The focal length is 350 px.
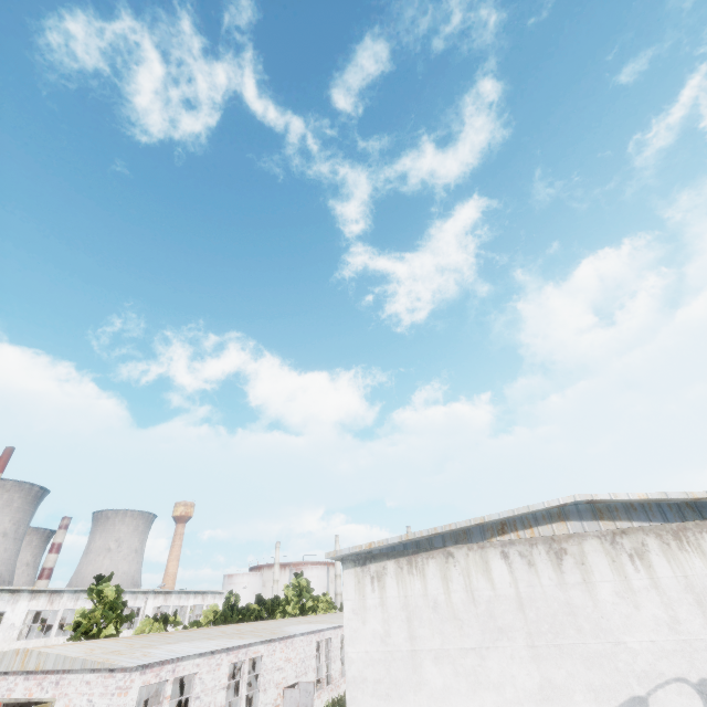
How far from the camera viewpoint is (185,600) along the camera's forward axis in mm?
58156

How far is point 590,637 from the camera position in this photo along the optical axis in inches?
388

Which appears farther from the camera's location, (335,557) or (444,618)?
(335,557)

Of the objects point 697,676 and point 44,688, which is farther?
point 44,688

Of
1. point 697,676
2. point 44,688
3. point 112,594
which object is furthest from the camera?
point 112,594

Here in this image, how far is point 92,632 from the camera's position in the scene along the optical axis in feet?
91.2

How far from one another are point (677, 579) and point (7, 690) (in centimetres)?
2628

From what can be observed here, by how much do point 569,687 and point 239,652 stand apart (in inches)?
727

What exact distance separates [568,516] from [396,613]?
6458mm

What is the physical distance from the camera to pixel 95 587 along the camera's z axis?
30000 millimetres

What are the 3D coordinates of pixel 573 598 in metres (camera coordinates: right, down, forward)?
(6.49, 7.21, 10.41)

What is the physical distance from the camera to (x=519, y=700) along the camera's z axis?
9648mm

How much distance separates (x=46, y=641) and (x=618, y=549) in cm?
5738

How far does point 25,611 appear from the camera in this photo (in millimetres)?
38281

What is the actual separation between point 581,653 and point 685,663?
7.72ft

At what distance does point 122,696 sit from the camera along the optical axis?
45.6 feet

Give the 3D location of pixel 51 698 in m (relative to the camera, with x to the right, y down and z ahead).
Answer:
(-12.56, 14.35, 14.70)

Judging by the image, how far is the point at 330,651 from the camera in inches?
1230

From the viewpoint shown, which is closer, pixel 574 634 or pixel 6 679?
pixel 574 634

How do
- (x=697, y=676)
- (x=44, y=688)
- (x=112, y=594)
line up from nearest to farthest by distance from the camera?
(x=697, y=676) < (x=44, y=688) < (x=112, y=594)

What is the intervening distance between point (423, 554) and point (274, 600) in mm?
51985

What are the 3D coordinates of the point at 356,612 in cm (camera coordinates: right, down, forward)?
(9, 874, 1193)

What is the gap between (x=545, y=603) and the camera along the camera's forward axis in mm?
10547
